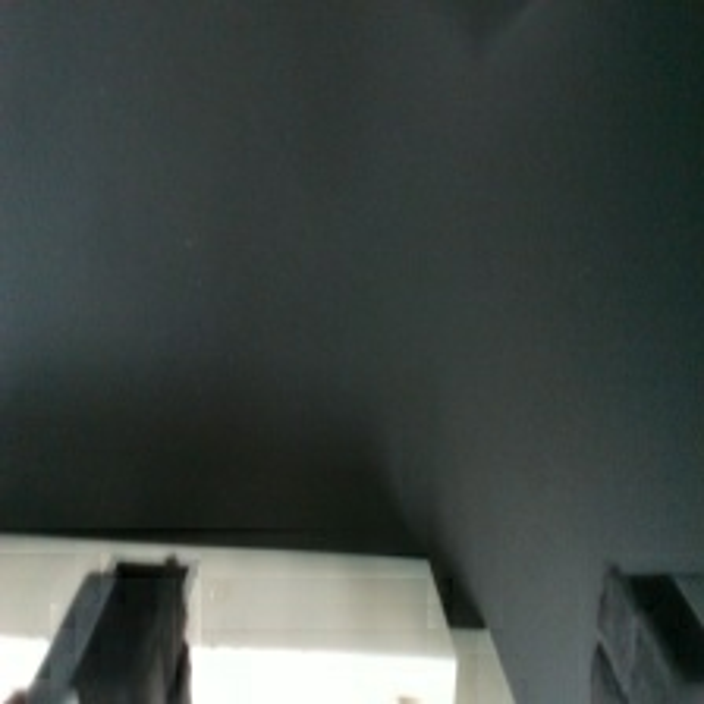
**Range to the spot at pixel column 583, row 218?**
about 14.8 cm

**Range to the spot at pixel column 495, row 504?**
about 15.6 cm

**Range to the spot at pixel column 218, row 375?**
about 14.4 cm

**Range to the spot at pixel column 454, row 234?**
about 14.5 cm

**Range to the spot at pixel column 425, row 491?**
about 15.4 cm

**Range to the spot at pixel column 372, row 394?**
about 14.8 cm

